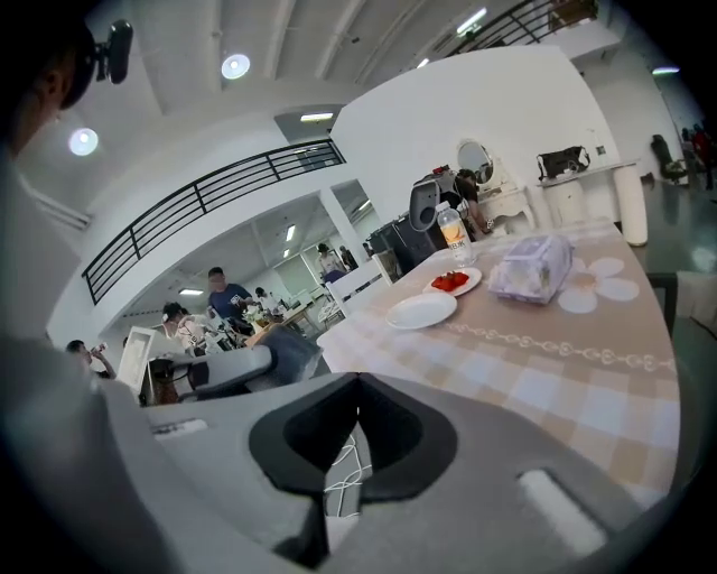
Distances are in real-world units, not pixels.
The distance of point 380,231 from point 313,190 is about 1.52 m.
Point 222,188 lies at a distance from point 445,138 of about 3.68 m.
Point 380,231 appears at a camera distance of 2.74 m.
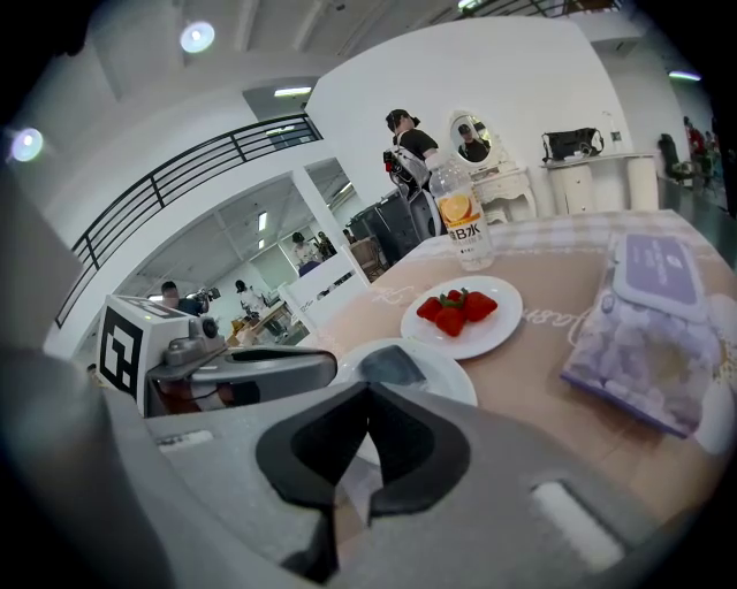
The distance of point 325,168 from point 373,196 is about 1.21 m.
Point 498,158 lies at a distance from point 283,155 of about 3.08 m.
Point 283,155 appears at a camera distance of 2.25 m.
